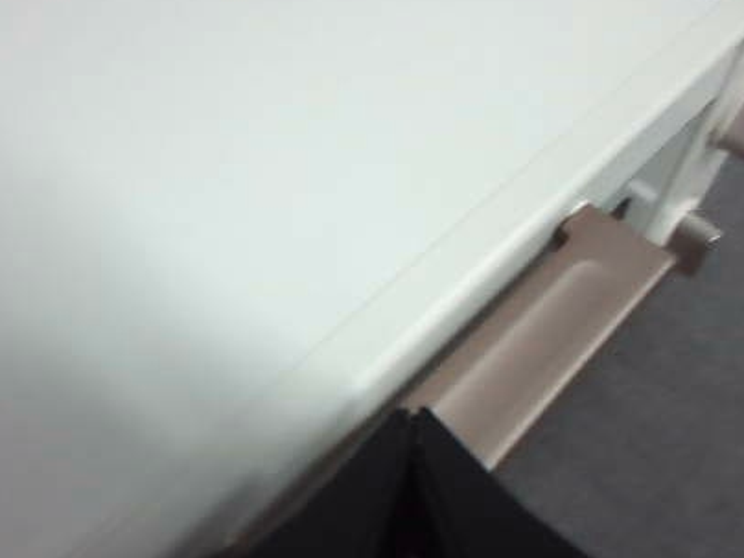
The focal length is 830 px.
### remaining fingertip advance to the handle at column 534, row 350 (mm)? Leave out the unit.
68

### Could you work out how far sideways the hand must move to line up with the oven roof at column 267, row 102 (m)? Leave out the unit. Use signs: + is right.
-0.037

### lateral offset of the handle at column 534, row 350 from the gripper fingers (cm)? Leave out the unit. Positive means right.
+2.8

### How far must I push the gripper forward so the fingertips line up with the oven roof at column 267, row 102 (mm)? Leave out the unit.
108

